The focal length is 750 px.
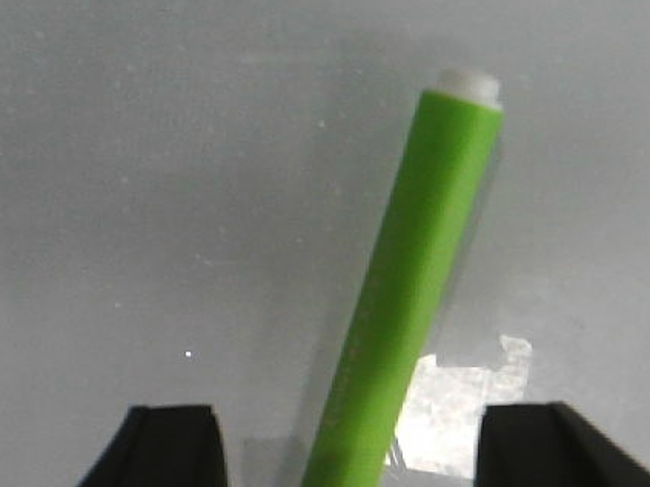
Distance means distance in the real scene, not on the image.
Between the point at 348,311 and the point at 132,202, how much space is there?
1.92 inches

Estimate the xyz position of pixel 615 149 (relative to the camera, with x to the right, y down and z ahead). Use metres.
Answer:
(0.057, -0.018, 0.149)

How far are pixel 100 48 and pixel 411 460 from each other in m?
0.105

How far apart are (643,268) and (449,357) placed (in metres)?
0.043

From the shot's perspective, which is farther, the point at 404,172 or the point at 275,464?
the point at 275,464

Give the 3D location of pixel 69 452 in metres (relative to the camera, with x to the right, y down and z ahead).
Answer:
(-0.054, 0.045, 0.162)

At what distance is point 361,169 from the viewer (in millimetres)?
150

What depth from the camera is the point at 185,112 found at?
14.9 cm

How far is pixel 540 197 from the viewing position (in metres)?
0.151

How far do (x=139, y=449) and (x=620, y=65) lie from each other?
0.112 metres

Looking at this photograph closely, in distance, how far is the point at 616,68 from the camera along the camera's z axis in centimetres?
14.7

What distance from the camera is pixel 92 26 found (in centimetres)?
14.7

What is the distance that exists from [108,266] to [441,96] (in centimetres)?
7.5

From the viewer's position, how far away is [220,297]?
0.155 meters

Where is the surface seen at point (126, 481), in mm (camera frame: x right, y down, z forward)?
(-24, 29, 93)

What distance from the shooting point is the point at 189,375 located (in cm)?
15.9

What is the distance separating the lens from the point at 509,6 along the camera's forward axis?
145 millimetres

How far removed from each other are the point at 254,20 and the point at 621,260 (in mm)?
87

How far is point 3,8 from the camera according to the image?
146 millimetres
